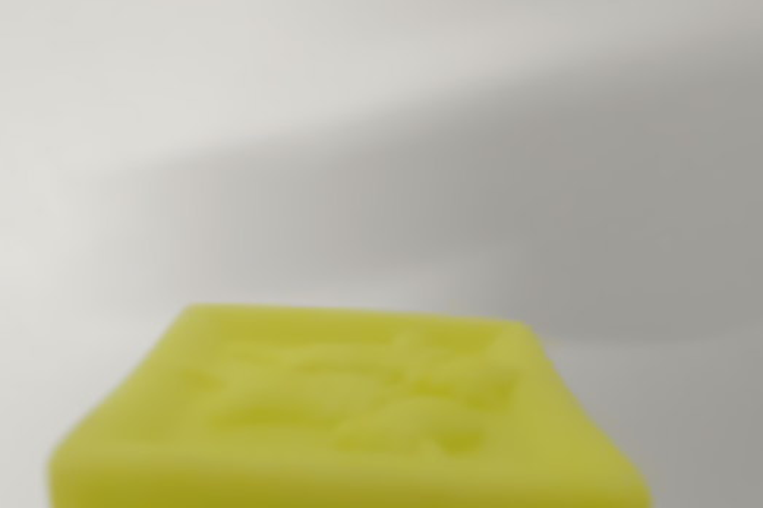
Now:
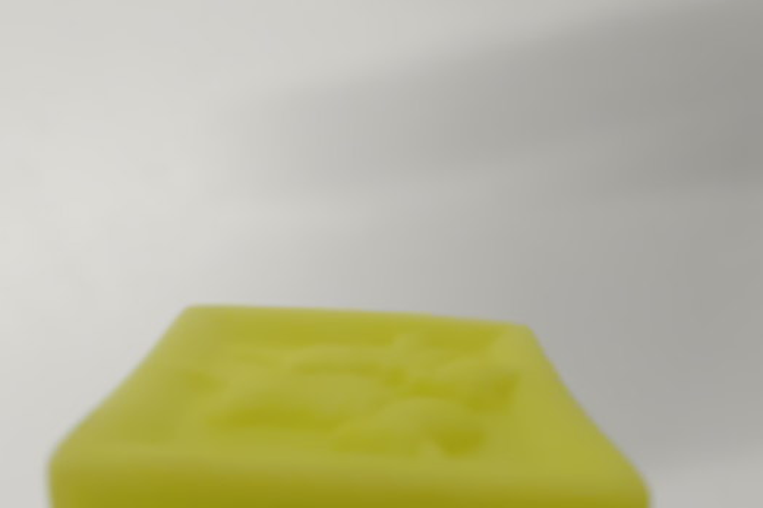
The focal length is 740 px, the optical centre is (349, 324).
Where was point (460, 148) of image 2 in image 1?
[524, 178]
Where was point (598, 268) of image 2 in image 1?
[745, 370]
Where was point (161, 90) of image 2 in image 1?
[20, 81]
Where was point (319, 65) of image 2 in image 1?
[288, 38]
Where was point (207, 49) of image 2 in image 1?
[94, 10]
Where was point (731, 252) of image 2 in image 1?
out of view
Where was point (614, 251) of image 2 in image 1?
out of view
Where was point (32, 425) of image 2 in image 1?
out of view
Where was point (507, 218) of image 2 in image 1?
[599, 291]
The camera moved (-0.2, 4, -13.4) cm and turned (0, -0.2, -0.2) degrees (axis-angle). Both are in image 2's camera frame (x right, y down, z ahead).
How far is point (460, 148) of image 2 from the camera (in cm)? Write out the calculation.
Same point in image 1: (524, 178)
Lens distortion: small
With the camera's turn undone = (524, 178) rotated by (0, 0.2, 0.2) degrees = (527, 178)
Disparity in x = 527 - 460 = 67 px
Pixels from centre = 527 - 349 = 178 px
Depth = (focal length * move right - pixels from centre * move ahead) / disparity = (740 * (-0.2) - 178 * (-13.4)) / 67 = (-148 - (-2385.2)) / 67 = 2237.2 / 67 = 33.4 cm
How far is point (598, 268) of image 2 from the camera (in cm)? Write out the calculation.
Same point in image 1: (745, 370)
Lens distortion: small
With the camera's turn undone = (745, 370) rotated by (0, 0.2, 0.2) degrees = (748, 371)
Disparity in x = 748 - 598 = 150 px
Pixels from centre = 748 - 349 = 399 px
Depth = (focal length * move right - pixels from centre * move ahead) / disparity = (740 * (-0.2) - 399 * (-13.4)) / 150 = (-148 - (-5346.6)) / 150 = 5198.6 / 150 = 34.7 cm
